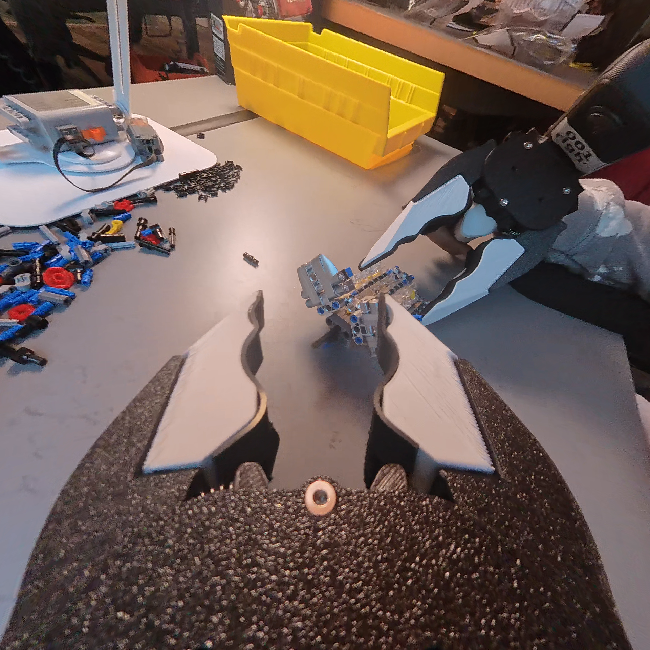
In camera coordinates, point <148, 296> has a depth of 208mm.
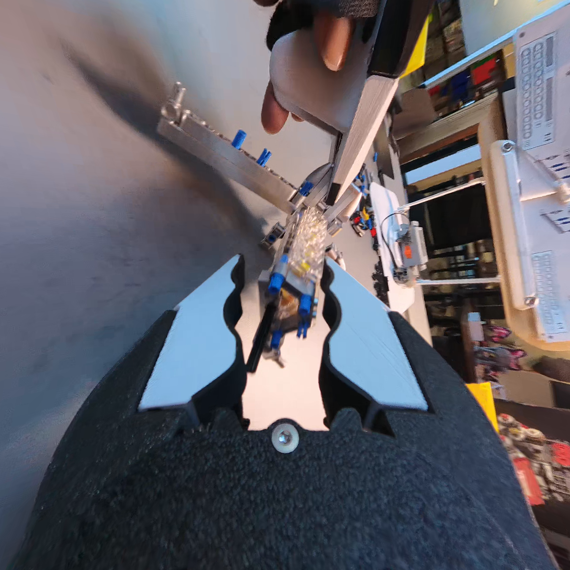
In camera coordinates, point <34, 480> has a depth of 83mm.
